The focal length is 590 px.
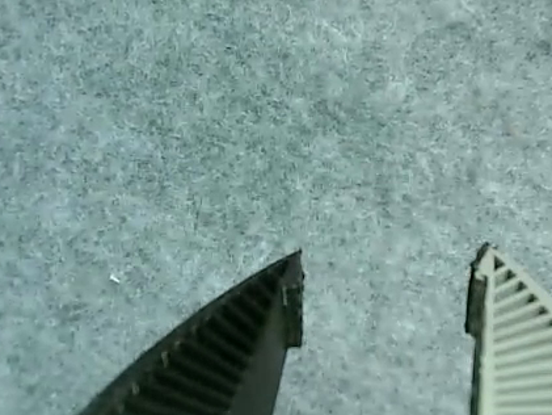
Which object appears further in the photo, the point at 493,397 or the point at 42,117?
the point at 42,117

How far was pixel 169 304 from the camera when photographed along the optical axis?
16.9cm

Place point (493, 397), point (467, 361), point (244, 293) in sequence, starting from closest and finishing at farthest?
point (493, 397), point (244, 293), point (467, 361)

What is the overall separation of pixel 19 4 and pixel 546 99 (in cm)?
15.4

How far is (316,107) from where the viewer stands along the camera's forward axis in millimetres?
169

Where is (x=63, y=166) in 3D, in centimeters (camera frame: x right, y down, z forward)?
(-6.0, -1.2, 17.4)

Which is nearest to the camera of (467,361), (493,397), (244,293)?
(493,397)

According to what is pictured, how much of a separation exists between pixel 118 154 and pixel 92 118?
1.3cm

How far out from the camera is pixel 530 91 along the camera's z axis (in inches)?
6.45

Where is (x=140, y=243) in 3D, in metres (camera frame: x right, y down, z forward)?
(-0.038, 0.010, 0.171)

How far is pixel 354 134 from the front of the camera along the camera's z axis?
6.60 inches

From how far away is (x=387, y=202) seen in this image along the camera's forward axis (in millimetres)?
166

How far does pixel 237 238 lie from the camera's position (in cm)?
16.9

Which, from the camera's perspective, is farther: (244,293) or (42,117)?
(42,117)

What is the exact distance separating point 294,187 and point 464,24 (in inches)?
2.68

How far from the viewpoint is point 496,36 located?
0.543ft

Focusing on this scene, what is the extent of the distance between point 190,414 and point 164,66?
0.113m

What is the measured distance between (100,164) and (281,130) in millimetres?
52

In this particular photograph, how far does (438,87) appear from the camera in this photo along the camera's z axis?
16.6 centimetres

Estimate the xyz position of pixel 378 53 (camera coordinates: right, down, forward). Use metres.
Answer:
(0.029, -0.044, 0.168)

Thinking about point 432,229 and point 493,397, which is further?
point 432,229

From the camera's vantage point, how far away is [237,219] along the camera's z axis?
0.169 m
